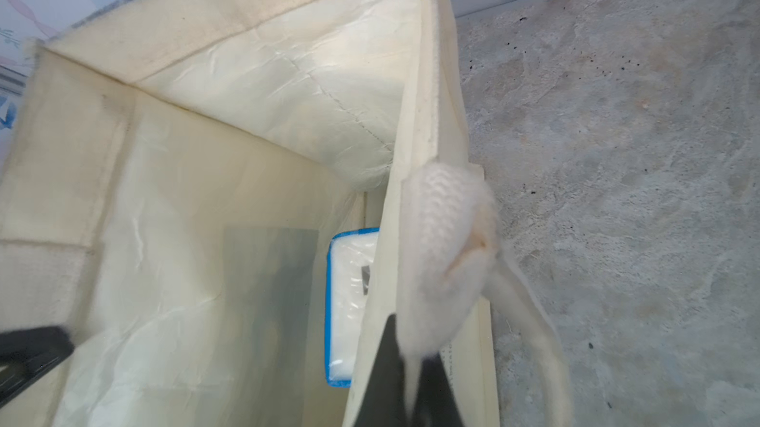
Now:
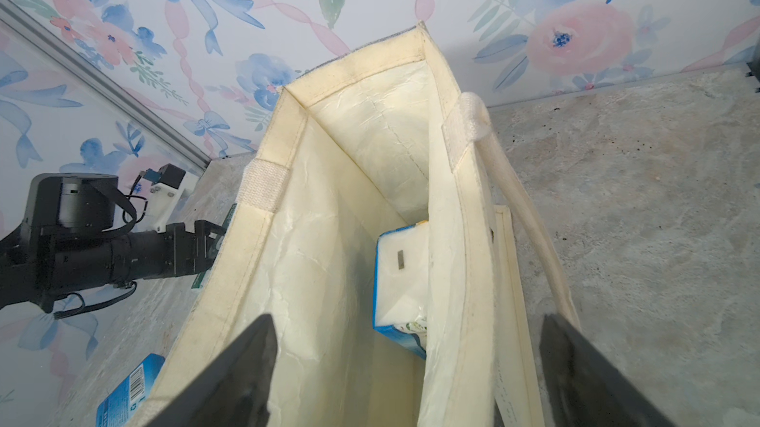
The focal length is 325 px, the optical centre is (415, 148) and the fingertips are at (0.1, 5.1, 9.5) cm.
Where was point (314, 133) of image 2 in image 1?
[156, 141]
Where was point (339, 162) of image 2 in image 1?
[226, 171]
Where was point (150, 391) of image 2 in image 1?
out of view
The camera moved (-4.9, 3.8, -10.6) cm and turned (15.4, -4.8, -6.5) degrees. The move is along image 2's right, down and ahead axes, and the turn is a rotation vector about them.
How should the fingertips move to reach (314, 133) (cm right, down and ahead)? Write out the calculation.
Same point in image 1: (156, 141)
Lens distortion: small
Without the rotation = (156, 141) rotated by (-15.4, 4.8, 6.5) degrees = (191, 200)
Shift in x = 191 - 314 = -123 px
Pixels from centre = 191 - 415 = -224 px
Depth = (focal length * move right - pixels from centre * move ahead) / shift = (325 * (-4.9) - (-224) * (-10.6)) / (-123) = (-1592.5 - 2374.4) / (-123) = -3966.9 / (-123) = 32.3 cm
Right of the camera ≈ -10.0 cm
Down from the camera ≈ -1.3 cm
From the fingertips = (right, down, depth) - fingertips = (-10.0, -1.3, 32.3) - (0.1, 5.1, 9.5) = (-10.1, -6.4, 22.8) cm
Between the fingers? no
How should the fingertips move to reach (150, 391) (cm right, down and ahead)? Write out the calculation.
Same point in image 1: out of view, so can't triangulate
Estimated depth ≈ 19.7 cm
Right of the camera ≈ -16.1 cm
Down from the camera ≈ 13.8 cm
From the fingertips = (right, down, depth) - fingertips = (-16.1, 13.8, 19.7) - (0.1, 5.1, 9.5) = (-16.2, 8.7, 10.2) cm
Between the fingers? no
